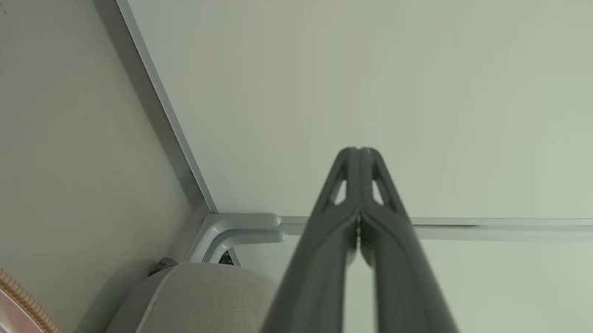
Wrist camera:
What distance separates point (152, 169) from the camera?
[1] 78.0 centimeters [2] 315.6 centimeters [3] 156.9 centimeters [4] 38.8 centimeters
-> 1
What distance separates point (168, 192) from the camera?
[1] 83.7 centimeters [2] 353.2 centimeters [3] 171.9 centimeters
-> 1
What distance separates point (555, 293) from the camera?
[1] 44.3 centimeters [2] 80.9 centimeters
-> 2
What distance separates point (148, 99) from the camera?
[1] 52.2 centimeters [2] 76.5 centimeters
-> 2
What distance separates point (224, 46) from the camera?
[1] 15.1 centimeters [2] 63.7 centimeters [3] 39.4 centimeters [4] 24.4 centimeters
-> 2
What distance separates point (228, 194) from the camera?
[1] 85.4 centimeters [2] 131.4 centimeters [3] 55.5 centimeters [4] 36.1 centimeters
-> 1
